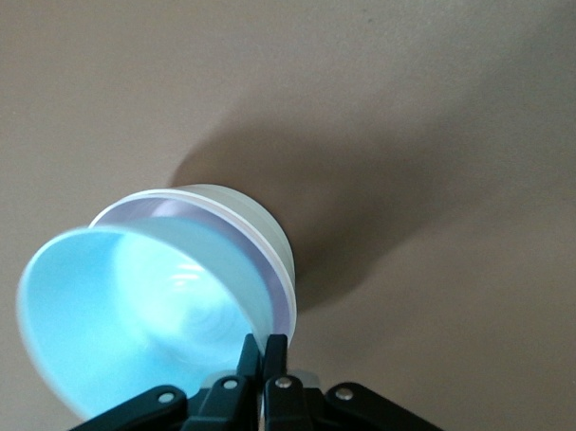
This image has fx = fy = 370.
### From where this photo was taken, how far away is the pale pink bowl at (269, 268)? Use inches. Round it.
7 inches.

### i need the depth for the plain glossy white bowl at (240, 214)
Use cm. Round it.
18 centimetres.

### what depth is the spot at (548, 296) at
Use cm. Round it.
18 centimetres.

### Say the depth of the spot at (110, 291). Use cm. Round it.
19 centimetres.

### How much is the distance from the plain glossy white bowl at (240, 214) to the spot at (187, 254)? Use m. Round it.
0.04 metres.

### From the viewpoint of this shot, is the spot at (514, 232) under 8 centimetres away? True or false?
False.

